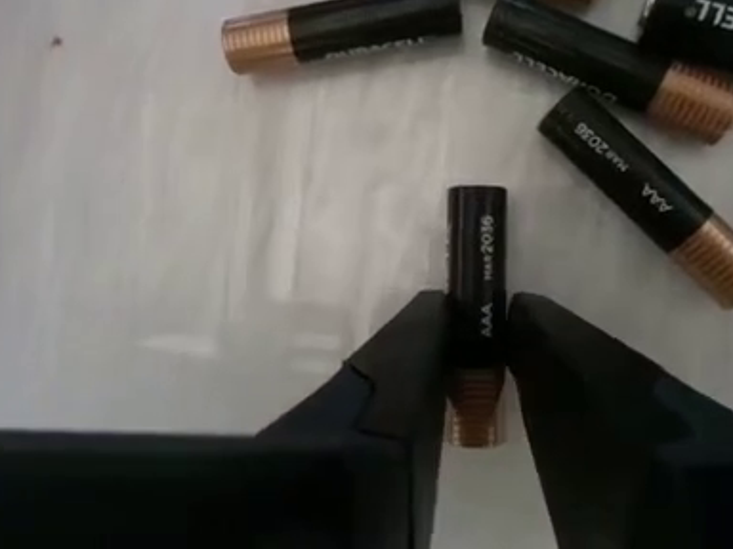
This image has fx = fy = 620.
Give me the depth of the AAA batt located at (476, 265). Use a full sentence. Seen from the camera, the AAA batt located at (476, 265) lies at a depth of 8.8 cm.
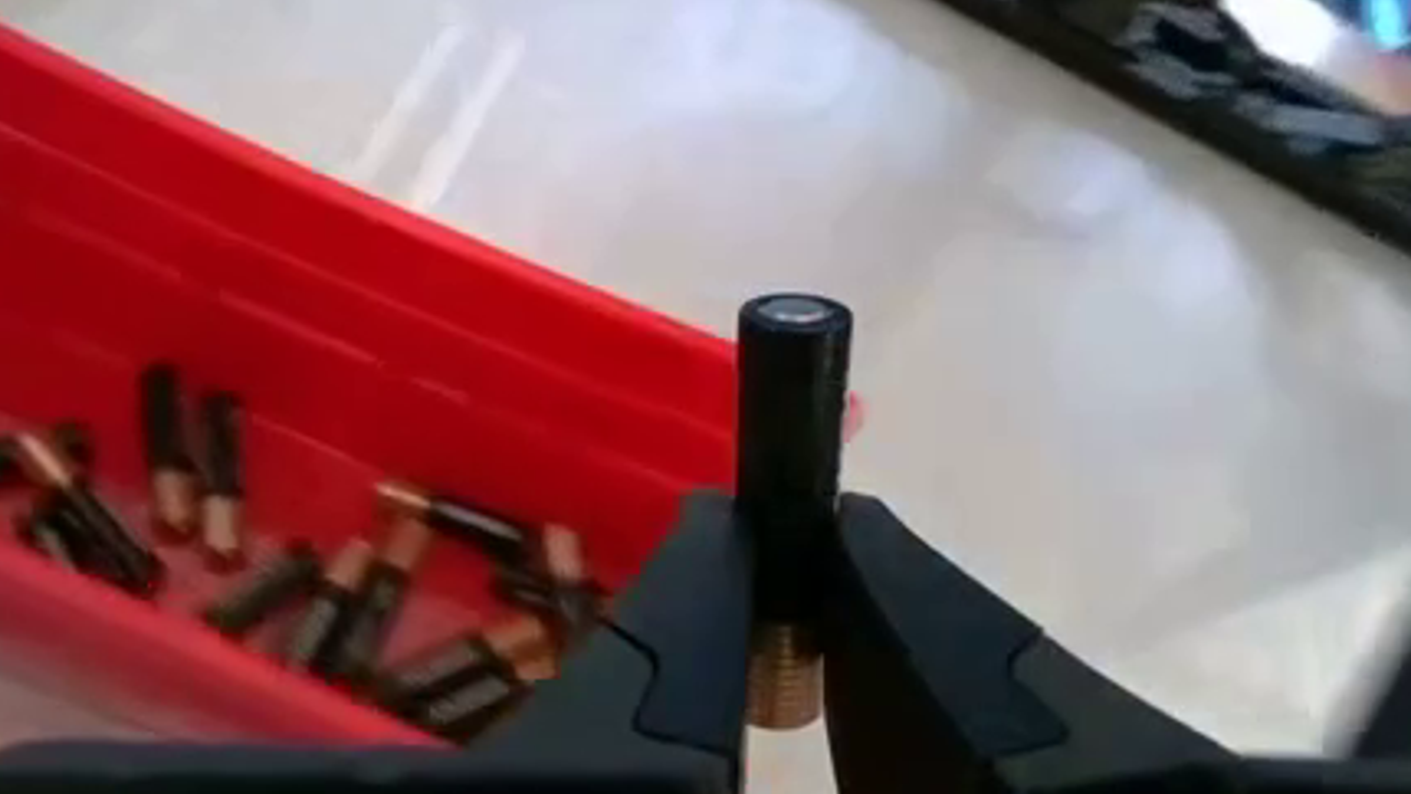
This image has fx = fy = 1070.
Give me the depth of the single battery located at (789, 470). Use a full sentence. Seen from the camera, the single battery located at (789, 470) lies at a depth of 9.5 cm.
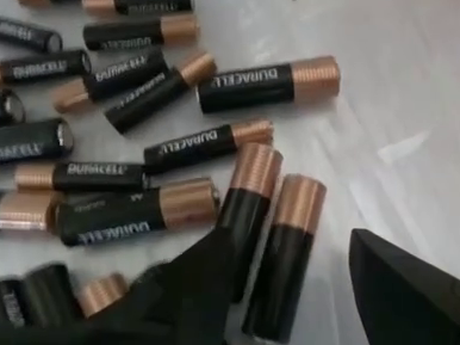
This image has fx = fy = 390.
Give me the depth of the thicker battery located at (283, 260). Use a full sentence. Seen from the camera, the thicker battery located at (283, 260) lies at a depth of 11.0 cm.
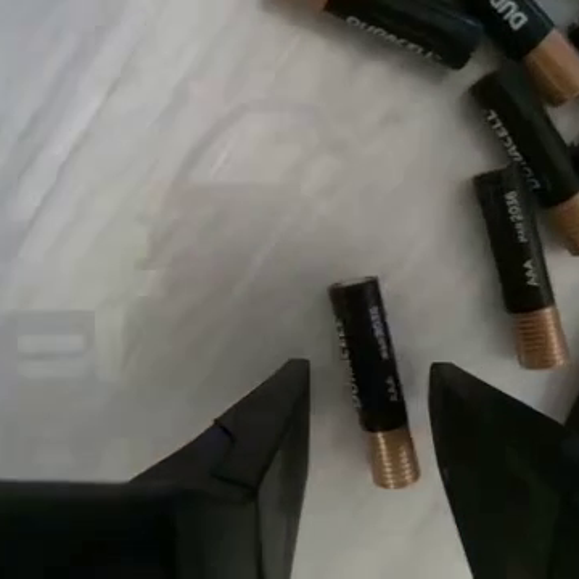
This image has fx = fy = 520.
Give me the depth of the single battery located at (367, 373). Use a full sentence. Seen from the camera, the single battery located at (367, 373) lies at a depth of 9.9 cm.
